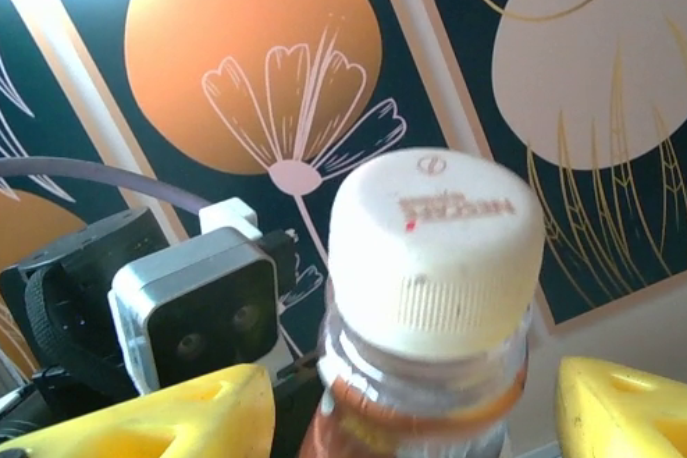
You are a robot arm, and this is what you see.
> Report the horizontal and vertical correction that brings the gripper in line with the brown Nescafe bottle. Report lengths in inches. Number only. Use signs: + is right and up.
(0.1, 0.4)
